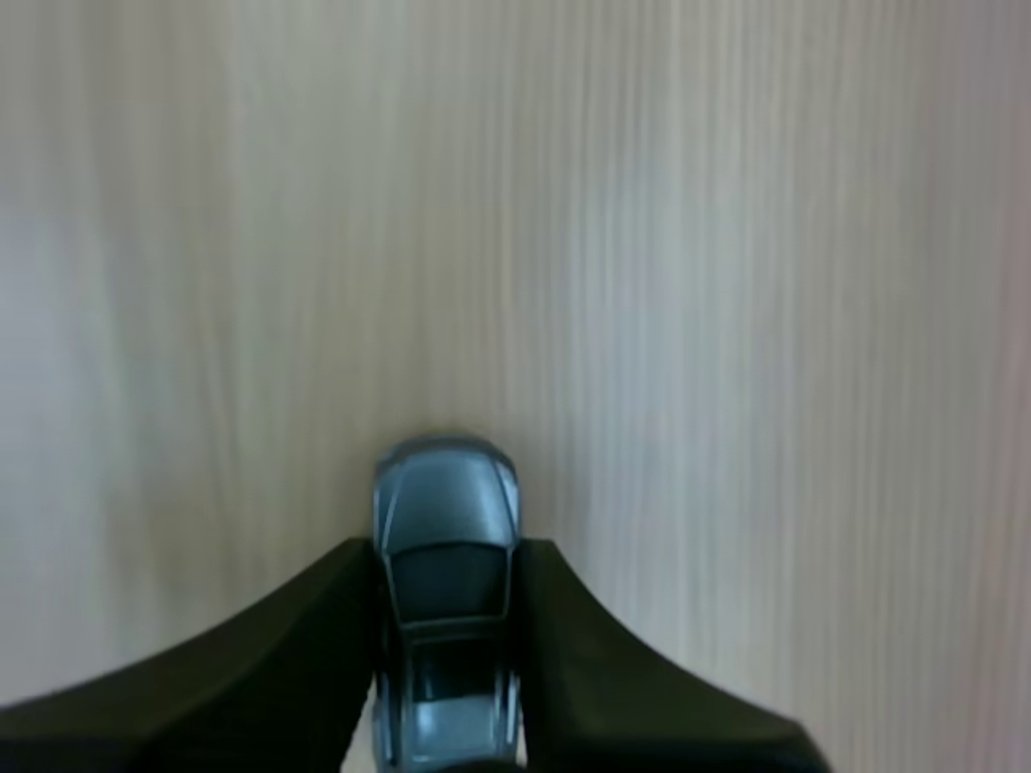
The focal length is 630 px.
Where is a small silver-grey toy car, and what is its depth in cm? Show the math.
Pixel: (445, 498)
Endpoints: (382, 603), (509, 603)
Apparent size = 509 - 382 = 127 px
Physical size: about 2.1 cm
Depth = focal length * physical size / apparent size = 630 * 2.1 / 127 = 10.4 cm
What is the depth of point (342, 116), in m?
0.101
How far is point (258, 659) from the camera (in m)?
0.066
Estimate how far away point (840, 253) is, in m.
0.124
